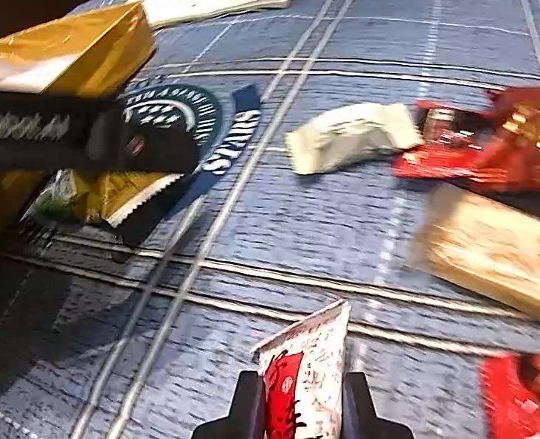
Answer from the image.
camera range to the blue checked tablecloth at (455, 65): 0.24 m
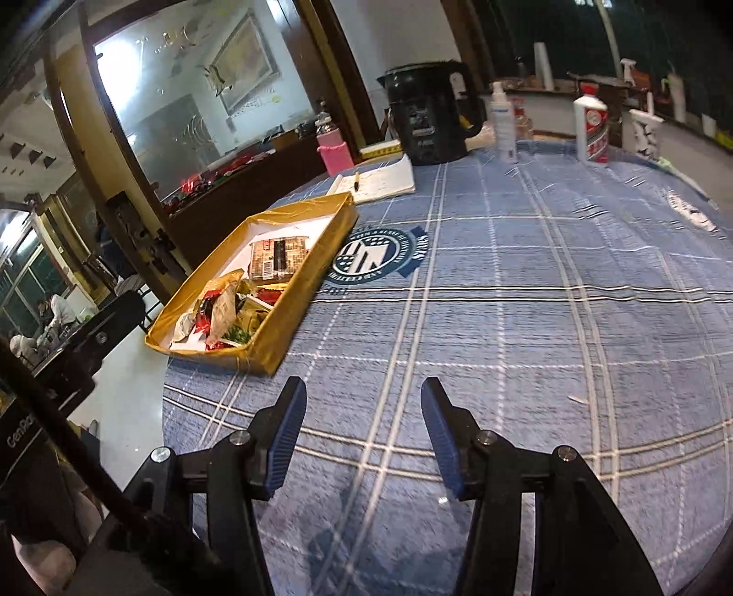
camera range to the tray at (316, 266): 0.31 m
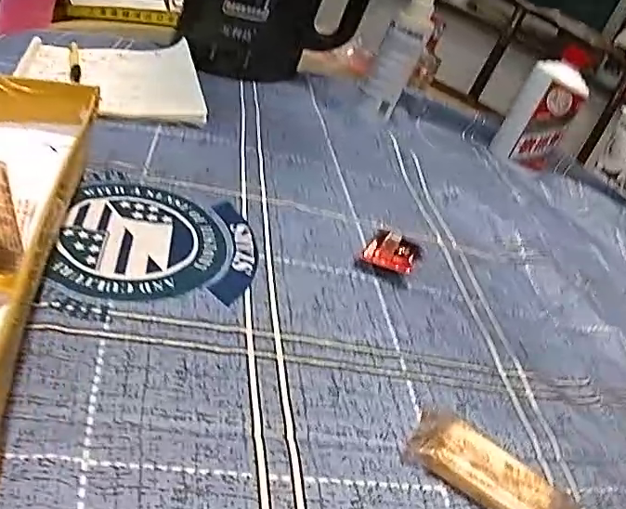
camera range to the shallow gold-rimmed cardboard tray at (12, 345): 0.20 m
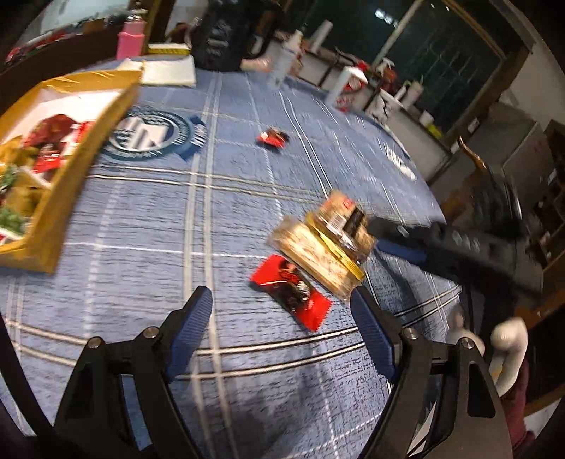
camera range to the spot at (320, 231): 0.20 m
